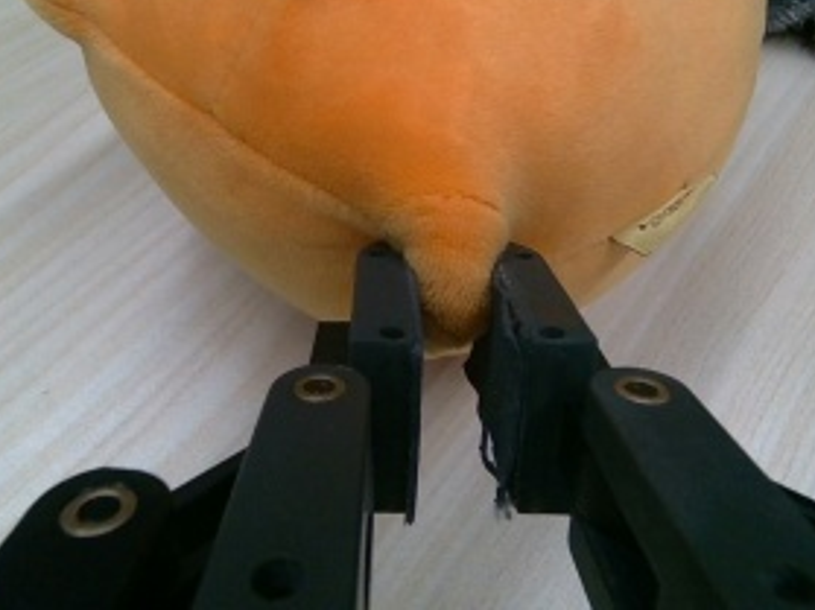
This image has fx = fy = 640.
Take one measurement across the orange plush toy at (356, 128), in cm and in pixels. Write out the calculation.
True size ~ 12.2 cm
Edge pixels: (118, 128), (737, 128)
Size in pixels = 737 - 118 = 619 px
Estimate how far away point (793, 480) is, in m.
0.148
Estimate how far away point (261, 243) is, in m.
0.109
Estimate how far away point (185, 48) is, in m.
0.099
